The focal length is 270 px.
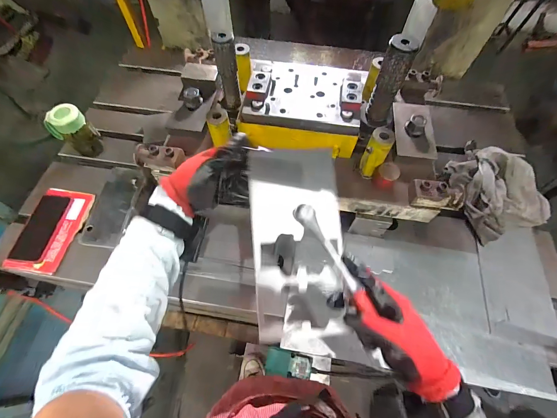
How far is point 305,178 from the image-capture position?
0.388 metres

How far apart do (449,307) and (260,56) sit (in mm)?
1230

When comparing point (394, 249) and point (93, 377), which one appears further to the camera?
point (394, 249)

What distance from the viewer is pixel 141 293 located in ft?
1.024

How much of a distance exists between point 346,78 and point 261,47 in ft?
3.172

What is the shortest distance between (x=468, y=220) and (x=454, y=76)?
52.5 centimetres

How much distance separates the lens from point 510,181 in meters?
0.663

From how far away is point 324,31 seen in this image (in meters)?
2.013

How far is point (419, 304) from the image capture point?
566 millimetres

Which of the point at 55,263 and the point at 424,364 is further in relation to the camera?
the point at 55,263

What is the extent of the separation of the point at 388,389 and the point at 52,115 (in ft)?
2.777

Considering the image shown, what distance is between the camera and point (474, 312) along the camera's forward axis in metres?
0.561

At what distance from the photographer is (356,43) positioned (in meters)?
1.964

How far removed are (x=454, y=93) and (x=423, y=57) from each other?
56.8cm

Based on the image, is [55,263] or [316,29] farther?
[316,29]

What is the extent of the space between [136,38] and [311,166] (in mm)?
1123

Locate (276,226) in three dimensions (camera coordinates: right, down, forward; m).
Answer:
(-0.003, 0.023, 0.372)

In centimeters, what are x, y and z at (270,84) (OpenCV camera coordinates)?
(-1.6, -24.9, 54.4)

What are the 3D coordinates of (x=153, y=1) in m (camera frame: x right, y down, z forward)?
(-0.388, -0.644, 0.845)

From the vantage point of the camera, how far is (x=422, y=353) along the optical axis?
0.306 m

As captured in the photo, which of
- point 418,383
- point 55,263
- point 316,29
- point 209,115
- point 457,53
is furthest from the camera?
point 316,29

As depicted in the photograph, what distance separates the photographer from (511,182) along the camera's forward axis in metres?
0.662

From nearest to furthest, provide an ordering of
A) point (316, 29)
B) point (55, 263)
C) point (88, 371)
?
point (88, 371) → point (55, 263) → point (316, 29)
